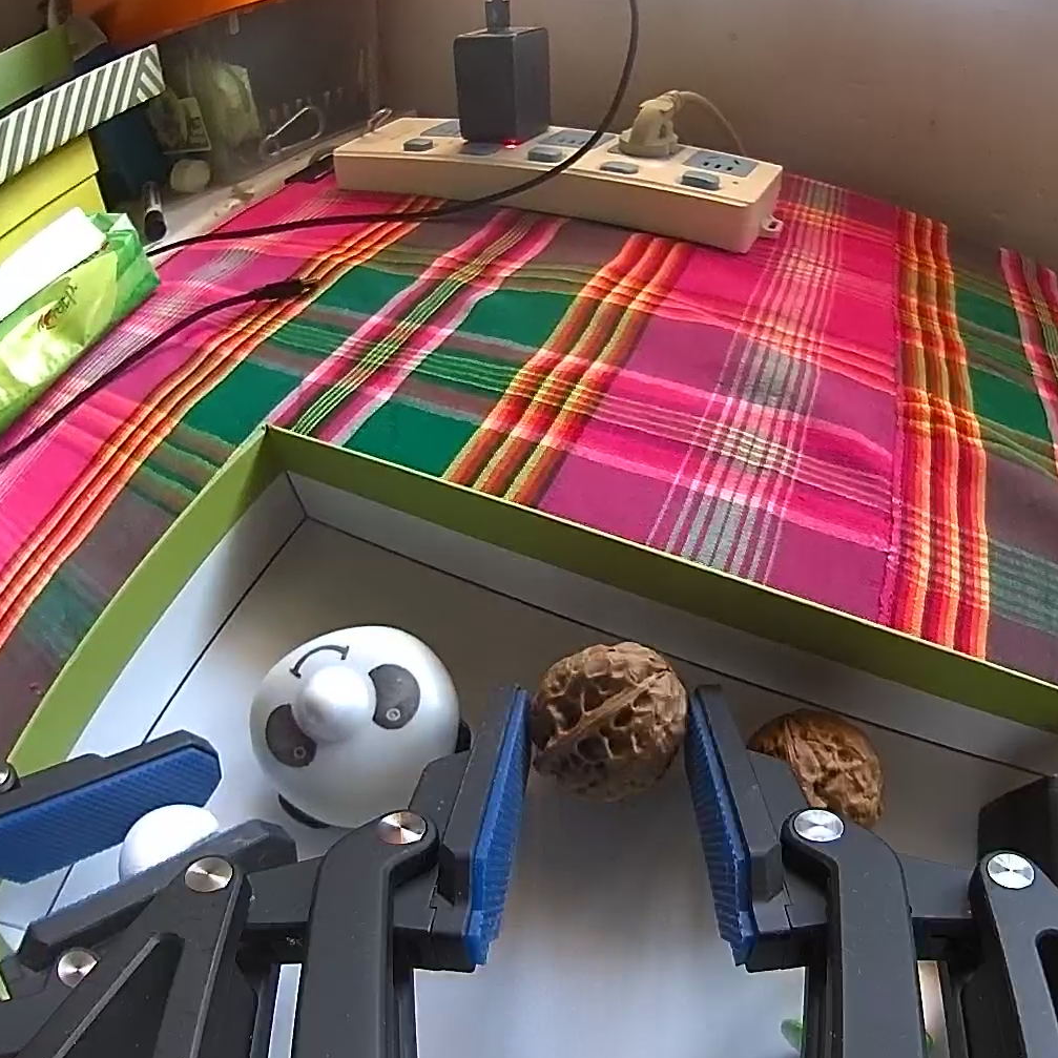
<question>Is the width of the brown walnut smaller than 0.01 m?</question>
<answer>Nope.</answer>
<question>which direction does the small white ball need to be dragged to reach the black block at pixel (1042,815), right or left?</question>
<answer>Right.</answer>
<question>with the brown walnut as reference, is the power strip up or down in the image</question>
<answer>Up.</answer>
<question>In the image, should the black block at pixel (1042,815) move up or down to reach the power strip?</question>
<answer>Up.</answer>
<question>Looking through the camera, how would the power strip at pixel (615,196) have to move, left/right, up/down and forward/back, to end up at the small white ball at pixel (170,836)? No need to be exact.</question>
<answer>0.09 m left, 0.22 m down, 0.19 m back.</answer>
<question>Keeping the small white ball where it is, which way must the brown walnut be moved to reach it, right or left?</question>
<answer>Left.</answer>
<question>Using the black block at pixel (1042,815) as the baseline, is the power strip closer to the camera or farther from it?</question>
<answer>Farther.</answer>
<question>Imagine the robot picked up the brown walnut and placed it at the power strip. Would it have moved the object closer to the camera or farther from the camera?</question>
<answer>Farther.</answer>
